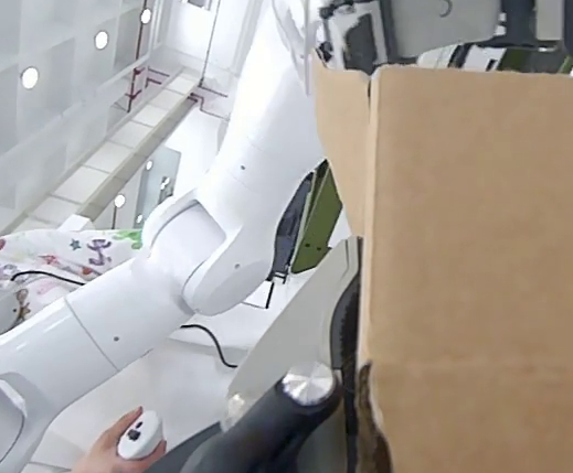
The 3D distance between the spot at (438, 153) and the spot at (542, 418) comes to 0.053m.
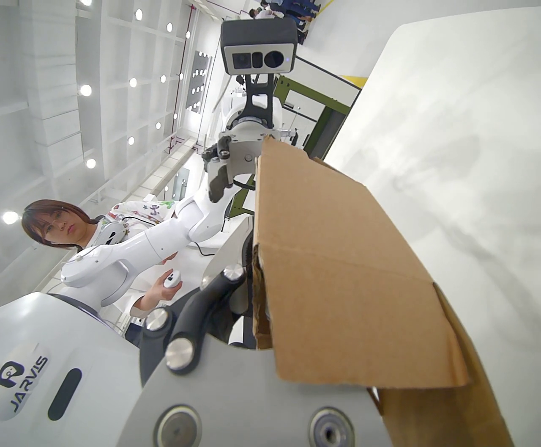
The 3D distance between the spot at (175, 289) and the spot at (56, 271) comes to 5.152m.
